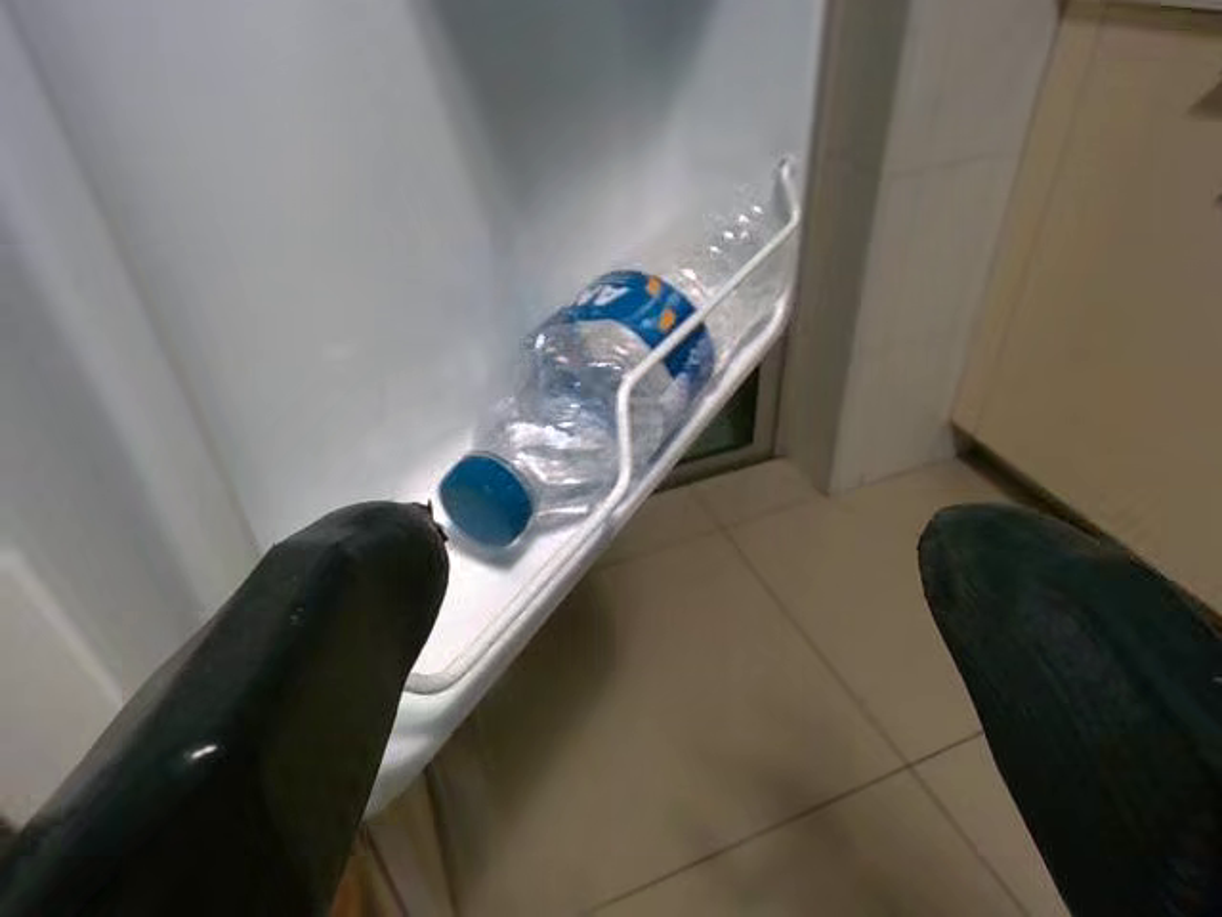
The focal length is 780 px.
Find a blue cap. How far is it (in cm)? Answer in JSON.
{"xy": [485, 497], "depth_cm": 24.1}
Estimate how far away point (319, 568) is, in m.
0.073
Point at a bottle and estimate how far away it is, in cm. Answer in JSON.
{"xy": [541, 467], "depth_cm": 26.2}
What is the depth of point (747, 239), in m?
0.355
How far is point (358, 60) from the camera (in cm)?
21.4
